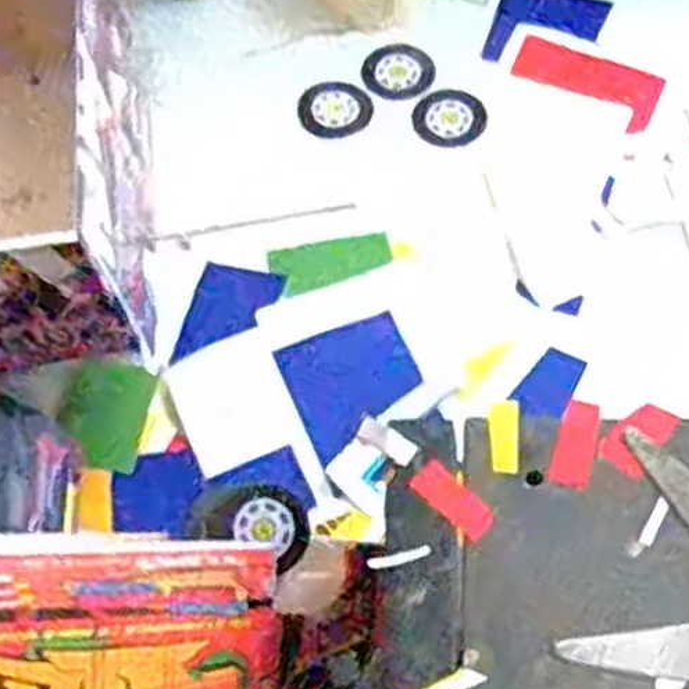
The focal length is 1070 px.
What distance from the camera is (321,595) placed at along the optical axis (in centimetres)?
57.6

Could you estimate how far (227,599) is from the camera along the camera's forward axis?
1.699ft

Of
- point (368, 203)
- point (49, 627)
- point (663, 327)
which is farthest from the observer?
point (368, 203)

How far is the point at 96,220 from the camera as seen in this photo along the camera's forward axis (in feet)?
2.063

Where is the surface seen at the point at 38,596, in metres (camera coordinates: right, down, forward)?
(-0.130, 0.109, 0.475)

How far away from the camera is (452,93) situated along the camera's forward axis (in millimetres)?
851

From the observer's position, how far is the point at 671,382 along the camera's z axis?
717 mm

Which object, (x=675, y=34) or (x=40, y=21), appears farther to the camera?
(x=675, y=34)

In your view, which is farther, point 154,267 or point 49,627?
point 154,267

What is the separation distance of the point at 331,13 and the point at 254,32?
0.061 meters

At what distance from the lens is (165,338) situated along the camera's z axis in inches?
31.44

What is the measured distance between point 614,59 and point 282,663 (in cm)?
55.0

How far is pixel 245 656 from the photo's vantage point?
0.518m

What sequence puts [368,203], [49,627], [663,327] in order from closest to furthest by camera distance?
[49,627]
[663,327]
[368,203]

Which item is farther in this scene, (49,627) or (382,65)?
(382,65)

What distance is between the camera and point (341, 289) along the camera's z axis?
0.783 meters

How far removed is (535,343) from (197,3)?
0.394m

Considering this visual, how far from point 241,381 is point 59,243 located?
187 mm

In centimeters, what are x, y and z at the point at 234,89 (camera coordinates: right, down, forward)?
(-7.9, -18.8, 86.8)

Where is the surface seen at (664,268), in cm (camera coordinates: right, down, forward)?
(23.0, -5.5, 76.3)

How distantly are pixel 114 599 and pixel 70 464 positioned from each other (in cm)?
20.7

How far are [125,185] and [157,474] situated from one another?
183 millimetres

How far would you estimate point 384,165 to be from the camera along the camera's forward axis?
32.58 inches
